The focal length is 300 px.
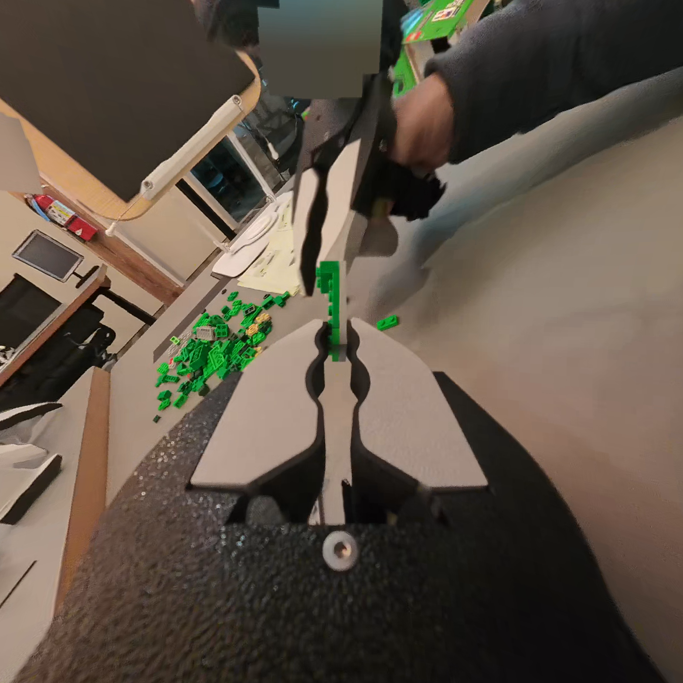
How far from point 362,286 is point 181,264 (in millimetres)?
3908

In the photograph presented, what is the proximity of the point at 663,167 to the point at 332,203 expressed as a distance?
196mm

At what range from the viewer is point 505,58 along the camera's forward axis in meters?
0.187

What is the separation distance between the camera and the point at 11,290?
196.1cm

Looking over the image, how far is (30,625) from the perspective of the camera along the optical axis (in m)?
0.206

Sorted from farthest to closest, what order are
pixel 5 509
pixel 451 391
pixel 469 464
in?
pixel 5 509 → pixel 451 391 → pixel 469 464

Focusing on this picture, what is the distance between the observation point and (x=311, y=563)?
0.048m

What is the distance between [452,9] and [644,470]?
65.4 centimetres

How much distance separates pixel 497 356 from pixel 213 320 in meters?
0.356

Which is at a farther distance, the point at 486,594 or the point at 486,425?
the point at 486,425

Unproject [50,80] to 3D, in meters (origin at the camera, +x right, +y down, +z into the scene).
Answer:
(-0.373, -0.336, 0.381)

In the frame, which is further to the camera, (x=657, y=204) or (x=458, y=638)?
(x=657, y=204)

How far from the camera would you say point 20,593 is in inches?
9.34

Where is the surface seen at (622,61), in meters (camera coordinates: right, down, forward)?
(0.171, -0.170, 0.184)

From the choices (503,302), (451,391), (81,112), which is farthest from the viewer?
(81,112)

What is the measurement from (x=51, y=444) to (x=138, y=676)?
561 millimetres

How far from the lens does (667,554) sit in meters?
0.096

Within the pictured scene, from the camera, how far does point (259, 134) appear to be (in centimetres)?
315.3

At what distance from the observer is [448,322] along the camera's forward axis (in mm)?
199

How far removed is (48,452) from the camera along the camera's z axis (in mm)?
408

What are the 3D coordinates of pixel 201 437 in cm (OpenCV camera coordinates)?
(-3.4, 2.4, 7.3)

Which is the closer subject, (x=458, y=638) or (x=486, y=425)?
(x=458, y=638)

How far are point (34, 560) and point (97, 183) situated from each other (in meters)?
0.445
